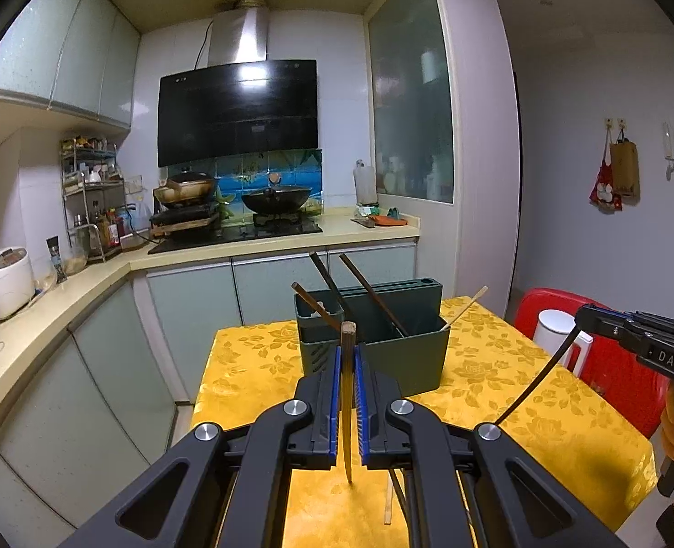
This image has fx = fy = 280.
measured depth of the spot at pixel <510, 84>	29.3 in
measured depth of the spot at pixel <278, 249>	40.5 in
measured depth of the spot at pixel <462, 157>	31.5 in
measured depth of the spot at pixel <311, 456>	2.4 in
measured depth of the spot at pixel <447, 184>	35.8 in
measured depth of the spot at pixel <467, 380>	16.3 in
